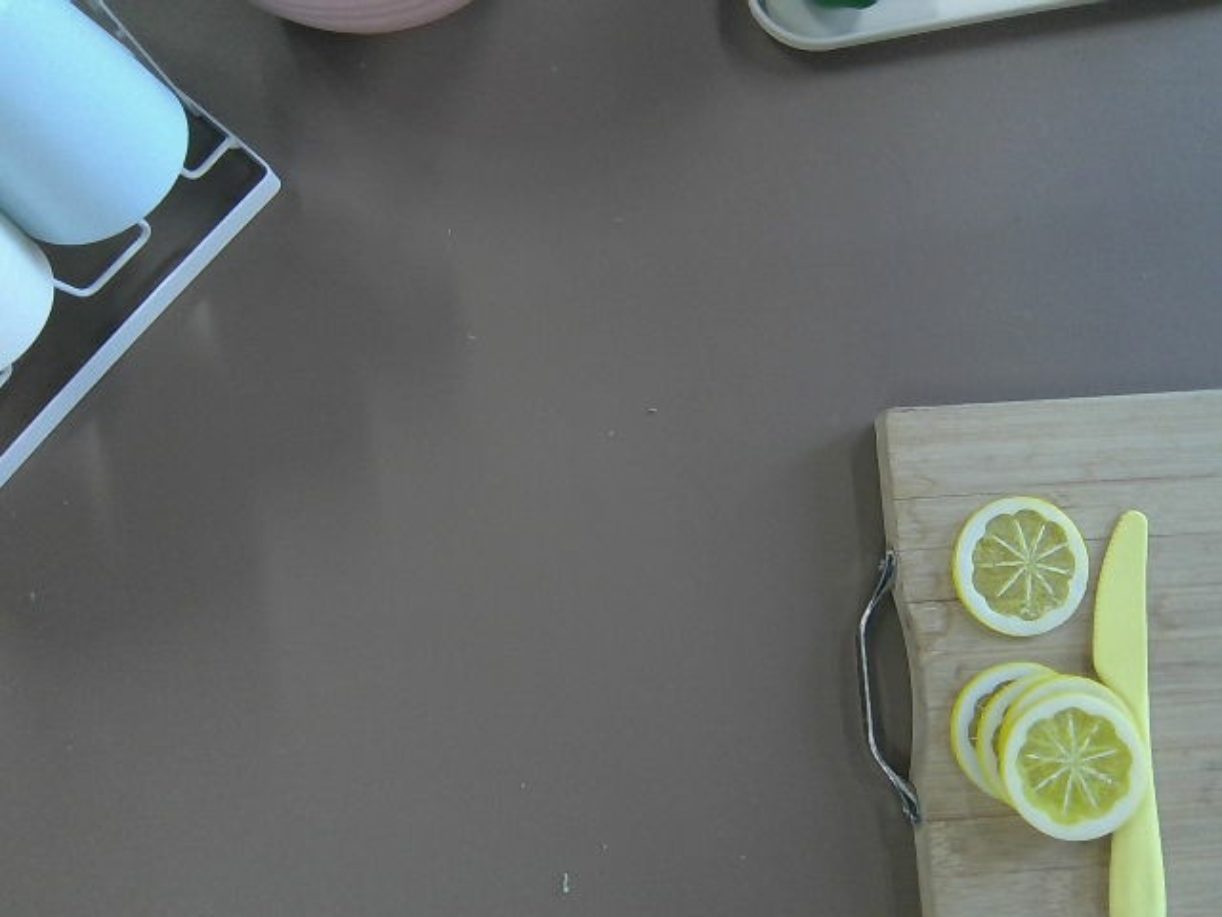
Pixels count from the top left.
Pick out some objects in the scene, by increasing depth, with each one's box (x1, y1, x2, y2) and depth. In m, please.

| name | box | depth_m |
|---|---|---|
| light blue cup | [0, 0, 189, 245] | 0.303 |
| light blue cup | [0, 216, 55, 371] | 0.321 |
| lemon slice | [1001, 692, 1149, 841] | 0.356 |
| yellow knife | [1092, 510, 1167, 917] | 0.356 |
| lemon slice | [974, 669, 1056, 802] | 0.366 |
| lemon slice | [951, 661, 1052, 795] | 0.370 |
| lemon slice | [953, 497, 1088, 636] | 0.378 |
| wooden cutting board | [876, 392, 1222, 917] | 0.390 |
| white dish rack | [0, 0, 281, 485] | 0.405 |

